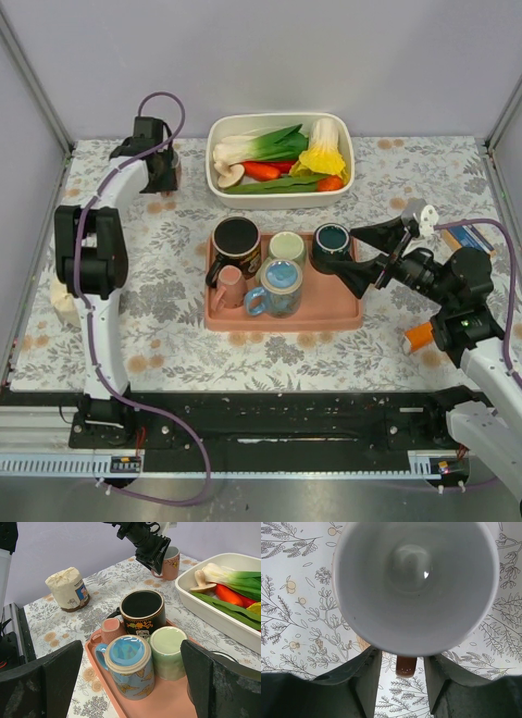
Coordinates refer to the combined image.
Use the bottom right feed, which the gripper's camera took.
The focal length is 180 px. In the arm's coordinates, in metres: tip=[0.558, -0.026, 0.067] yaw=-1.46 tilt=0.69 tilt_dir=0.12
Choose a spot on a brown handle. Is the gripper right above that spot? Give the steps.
Brown handle: at (406, 668)
Where the gripper would land: (402, 630)
Error right in the image ≈ 0.004 m
Error up in the image ≈ -0.011 m
Image right, in the arm's axes = (cos(yaw), sin(yaw)) = (cos(-1.46), sin(-1.46)) = (0.111, -0.994)
Image up, in the arm's axes = (-sin(yaw), cos(yaw)) = (0.994, 0.111)
Move = error right × image right + error up × image up = 0.004 × (0.111, -0.994) + (-0.011) × (0.994, 0.111) = (-0.010, -0.005) m
Target = tip + move = (0.558, -0.026) + (-0.010, -0.005) = (0.548, -0.031) m
Length of the move = √((-0.010)² + (-0.005)²) = 0.011 m
Lined up (within 0.02 m)? 0.011 < 0.02, so yes
